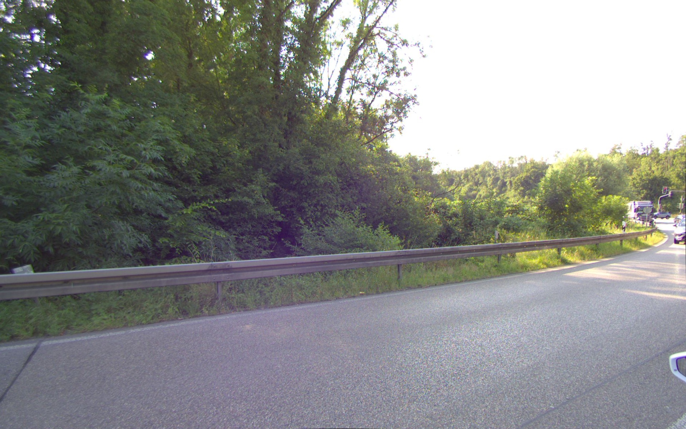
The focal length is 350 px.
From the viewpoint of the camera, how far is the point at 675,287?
292 inches

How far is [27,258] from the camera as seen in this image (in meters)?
5.28

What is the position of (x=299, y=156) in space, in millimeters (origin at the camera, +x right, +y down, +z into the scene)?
(-1855, -2358, 14116)

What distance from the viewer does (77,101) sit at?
22.1 feet

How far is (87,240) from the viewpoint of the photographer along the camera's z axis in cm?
582

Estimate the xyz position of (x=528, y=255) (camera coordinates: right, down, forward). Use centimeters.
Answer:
(610, 123, 1170)

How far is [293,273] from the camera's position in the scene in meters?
6.98

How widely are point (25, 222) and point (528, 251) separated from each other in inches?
538

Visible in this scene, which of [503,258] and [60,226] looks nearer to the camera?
[60,226]

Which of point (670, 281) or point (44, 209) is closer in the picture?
point (44, 209)

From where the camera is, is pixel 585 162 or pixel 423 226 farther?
pixel 585 162

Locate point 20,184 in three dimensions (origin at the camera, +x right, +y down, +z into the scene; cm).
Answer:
(-512, -49, 554)

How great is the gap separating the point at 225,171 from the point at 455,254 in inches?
325

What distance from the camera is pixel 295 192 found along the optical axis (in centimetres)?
1460

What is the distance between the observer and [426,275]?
27.8 ft

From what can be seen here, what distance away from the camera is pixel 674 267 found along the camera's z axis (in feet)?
34.7

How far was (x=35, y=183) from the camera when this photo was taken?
604 cm

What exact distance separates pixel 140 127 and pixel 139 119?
341 millimetres

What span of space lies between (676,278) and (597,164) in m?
41.4

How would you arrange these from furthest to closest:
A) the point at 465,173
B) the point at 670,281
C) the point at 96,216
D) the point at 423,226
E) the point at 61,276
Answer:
the point at 465,173, the point at 423,226, the point at 670,281, the point at 96,216, the point at 61,276

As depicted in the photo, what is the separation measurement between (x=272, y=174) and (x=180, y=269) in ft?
29.5

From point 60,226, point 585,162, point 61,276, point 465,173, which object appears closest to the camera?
point 61,276

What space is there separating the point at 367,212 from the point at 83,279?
12.7m
